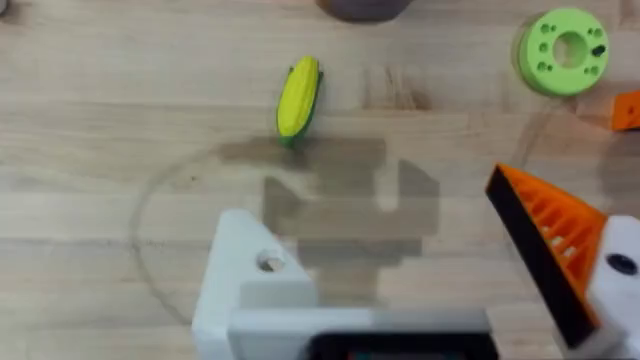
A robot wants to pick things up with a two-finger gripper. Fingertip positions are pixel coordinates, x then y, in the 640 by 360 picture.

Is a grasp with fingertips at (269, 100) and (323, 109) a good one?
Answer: Yes

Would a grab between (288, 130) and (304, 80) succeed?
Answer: No

